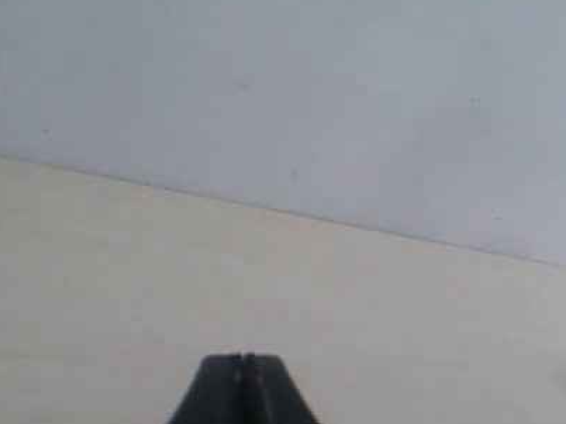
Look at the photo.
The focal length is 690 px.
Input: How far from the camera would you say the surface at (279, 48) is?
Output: Around 26 inches.
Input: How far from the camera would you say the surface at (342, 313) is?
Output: Around 23 inches.
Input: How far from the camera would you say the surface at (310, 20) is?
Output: Around 26 inches.
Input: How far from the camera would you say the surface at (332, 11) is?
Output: Around 25 inches.
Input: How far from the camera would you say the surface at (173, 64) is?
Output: Around 25 inches.
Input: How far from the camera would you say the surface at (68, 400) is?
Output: Around 16 inches.
